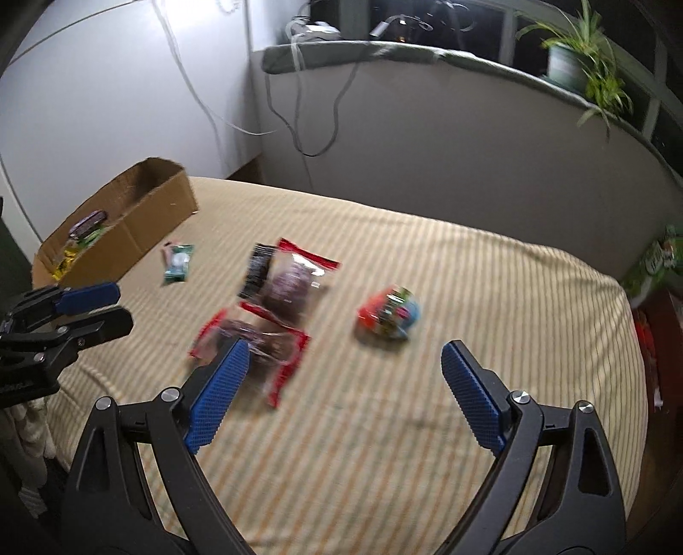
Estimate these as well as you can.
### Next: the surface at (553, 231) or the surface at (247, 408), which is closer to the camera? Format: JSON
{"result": "surface at (247, 408)"}

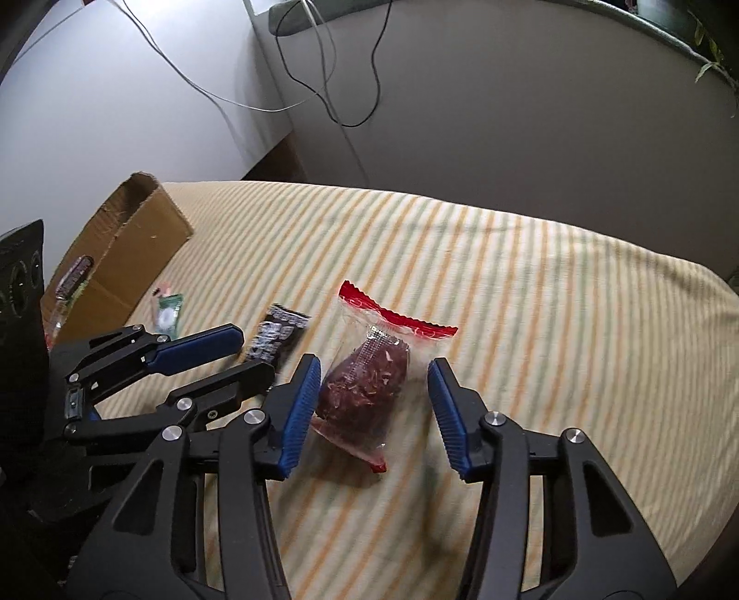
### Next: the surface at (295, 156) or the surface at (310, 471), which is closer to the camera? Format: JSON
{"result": "surface at (310, 471)"}

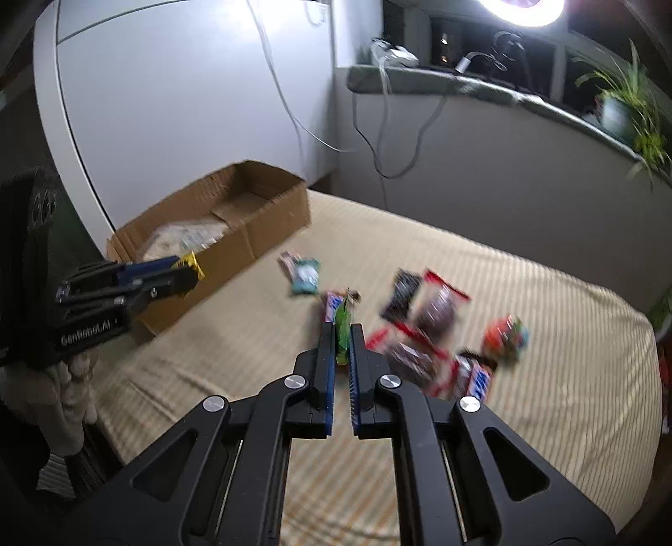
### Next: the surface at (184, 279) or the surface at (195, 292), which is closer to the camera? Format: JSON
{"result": "surface at (184, 279)"}

